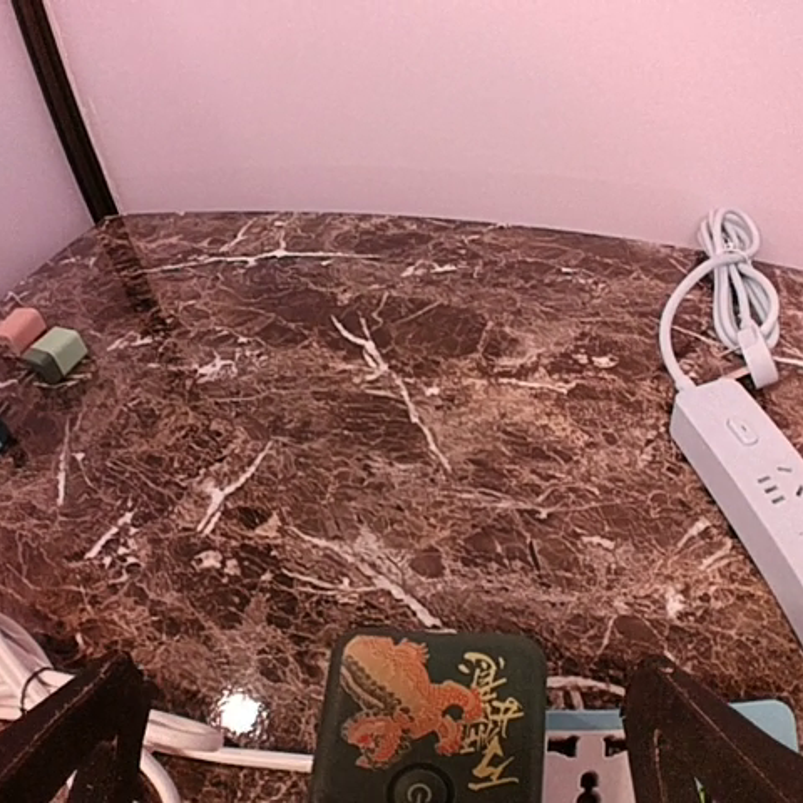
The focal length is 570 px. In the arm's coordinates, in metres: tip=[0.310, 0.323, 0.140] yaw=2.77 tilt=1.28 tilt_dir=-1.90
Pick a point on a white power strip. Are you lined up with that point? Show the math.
White power strip: at (795, 536)
Spot straight below the gripper: (413, 744)
Offset right in the picture: about 0.163 m
Offset up in the picture: about 0.077 m
Picture right, in the arm's axes = (cos(yaw), sin(yaw)) = (cos(2.77), sin(2.77)) = (-0.932, 0.363)
Picture up, in the arm's axes = (-sin(yaw), cos(yaw)) = (-0.363, -0.932)
Move = offset right * picture right + offset up * picture up = 0.163 * (-0.932, 0.363) + 0.077 * (-0.363, -0.932) = (-0.180, -0.013) m
Goal = tip + move = (0.310, 0.323) + (-0.180, -0.013) = (0.130, 0.310) m
Distance to move = sqrt((-0.180)^2 + (-0.013)^2) = 0.180 m
Lined up (within 0.02 m)? 0.180 >= 0.02, so no
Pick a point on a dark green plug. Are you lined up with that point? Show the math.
Dark green plug: at (57, 353)
Spot straight below the gripper: (413, 744)
Offset right in the picture: about -0.285 m
Offset up in the picture: about 0.294 m
Picture right, in the arm's axes = (cos(yaw), sin(yaw)) = (cos(2.77), sin(2.77)) = (-0.932, 0.363)
Picture up, in the arm's axes = (-sin(yaw), cos(yaw)) = (-0.363, -0.932)
Move = offset right * picture right + offset up * picture up = -0.285 * (-0.932, 0.363) + 0.294 * (-0.363, -0.932) = (0.159, -0.377) m
Goal = tip + move = (0.310, 0.323) + (0.159, -0.377) = (0.469, -0.054) m
Distance to move = sqrt(0.159^2 + (-0.377)^2) = 0.409 m
Lined up (within 0.02 m)? 0.409 >= 0.02, so no
